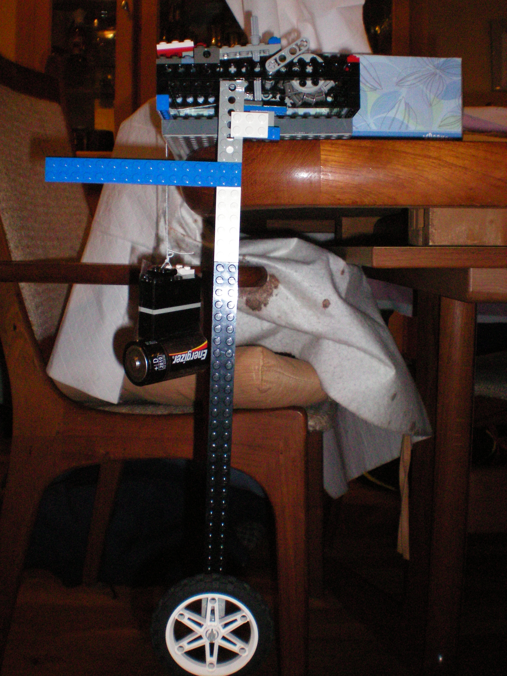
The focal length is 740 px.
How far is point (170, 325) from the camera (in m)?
0.535
